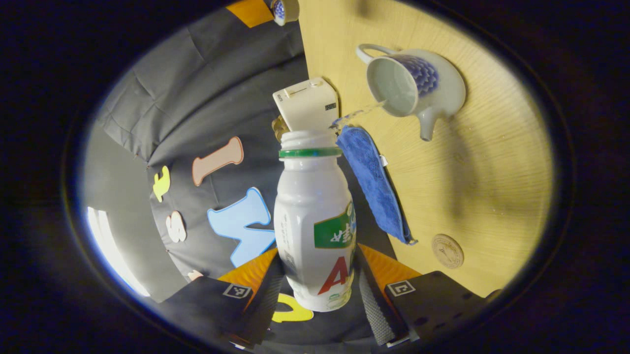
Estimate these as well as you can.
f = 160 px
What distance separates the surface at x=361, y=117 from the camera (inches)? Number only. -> 13.8
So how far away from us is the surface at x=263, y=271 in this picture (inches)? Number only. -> 3.5
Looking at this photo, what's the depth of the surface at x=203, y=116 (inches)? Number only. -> 18.4
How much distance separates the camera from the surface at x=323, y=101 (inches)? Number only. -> 14.5
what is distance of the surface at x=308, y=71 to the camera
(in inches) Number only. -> 17.3
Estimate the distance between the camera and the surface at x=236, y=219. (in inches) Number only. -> 22.1
